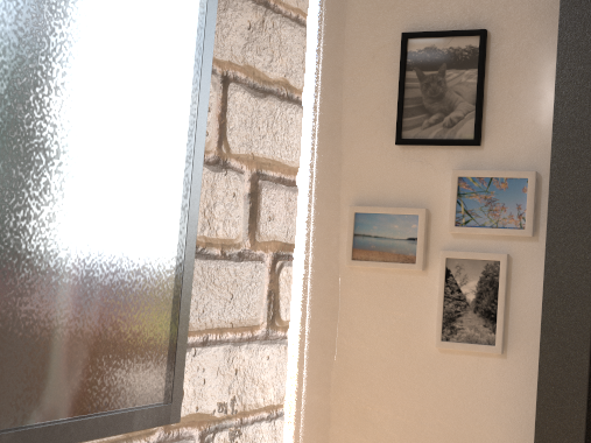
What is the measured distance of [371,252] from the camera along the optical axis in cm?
308

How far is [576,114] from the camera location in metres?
2.66

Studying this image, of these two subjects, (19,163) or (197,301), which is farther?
(197,301)

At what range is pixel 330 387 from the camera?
3132 mm

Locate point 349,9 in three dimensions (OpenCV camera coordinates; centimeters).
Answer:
(17, -65, 318)

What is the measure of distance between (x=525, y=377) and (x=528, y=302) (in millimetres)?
210

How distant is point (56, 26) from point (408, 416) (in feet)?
8.50

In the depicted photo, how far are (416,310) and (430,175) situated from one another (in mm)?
400

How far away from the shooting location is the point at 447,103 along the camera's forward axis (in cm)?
300

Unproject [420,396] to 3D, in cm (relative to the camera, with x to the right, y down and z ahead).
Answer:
(37, 51, 300)

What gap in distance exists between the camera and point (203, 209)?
814mm

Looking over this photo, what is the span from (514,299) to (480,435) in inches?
15.9

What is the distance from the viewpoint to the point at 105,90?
23.2 inches

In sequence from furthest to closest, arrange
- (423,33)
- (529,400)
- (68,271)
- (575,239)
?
(423,33), (529,400), (575,239), (68,271)

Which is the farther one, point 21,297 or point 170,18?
point 170,18

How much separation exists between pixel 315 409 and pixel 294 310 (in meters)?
0.31

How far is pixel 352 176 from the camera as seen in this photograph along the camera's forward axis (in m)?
3.14

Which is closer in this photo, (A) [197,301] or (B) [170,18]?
(B) [170,18]

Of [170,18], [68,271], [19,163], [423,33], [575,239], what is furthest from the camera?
[423,33]

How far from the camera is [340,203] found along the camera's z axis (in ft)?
10.4

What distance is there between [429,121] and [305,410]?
937 mm

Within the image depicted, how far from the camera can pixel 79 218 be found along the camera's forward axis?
58cm

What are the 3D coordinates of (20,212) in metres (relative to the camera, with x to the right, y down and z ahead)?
(-0.14, 0.00, 0.54)
